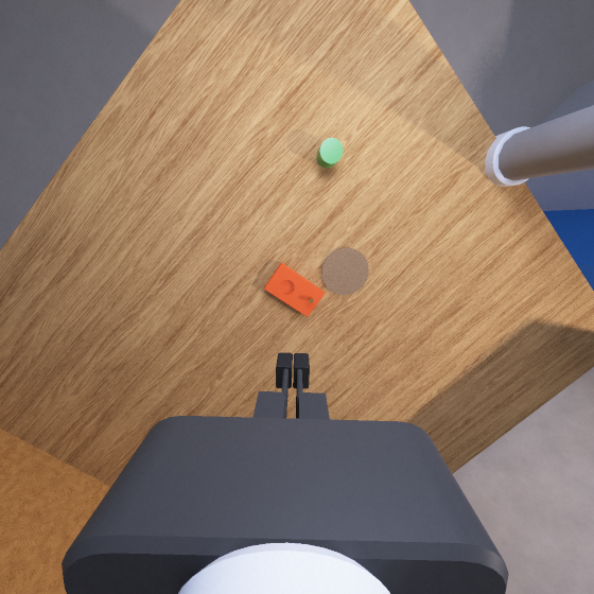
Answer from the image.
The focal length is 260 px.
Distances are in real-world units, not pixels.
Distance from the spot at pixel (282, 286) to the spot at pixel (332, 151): 235 millimetres
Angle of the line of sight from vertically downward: 17 deg
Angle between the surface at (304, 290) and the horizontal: 0 deg
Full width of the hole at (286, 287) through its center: 28 millimetres
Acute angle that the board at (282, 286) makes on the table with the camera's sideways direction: 35 deg
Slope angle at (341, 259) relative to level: 0 deg
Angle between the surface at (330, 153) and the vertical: 90 deg
